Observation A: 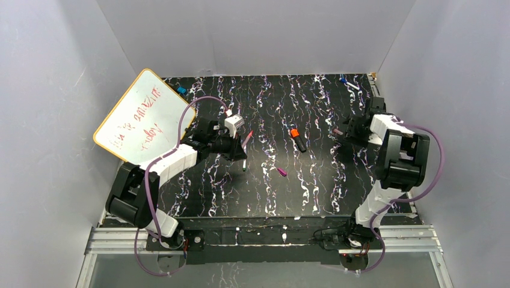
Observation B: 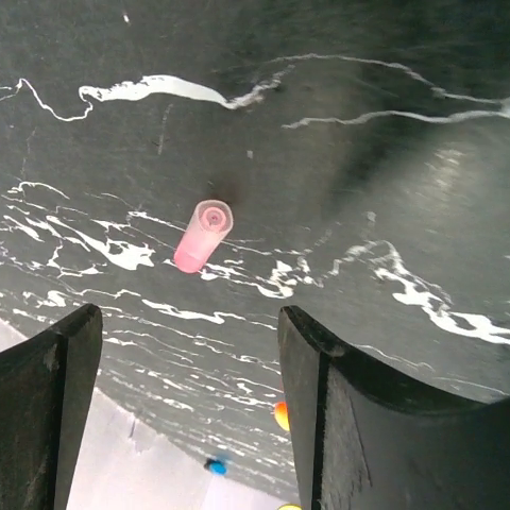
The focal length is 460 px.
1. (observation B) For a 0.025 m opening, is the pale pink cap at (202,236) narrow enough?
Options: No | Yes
Yes
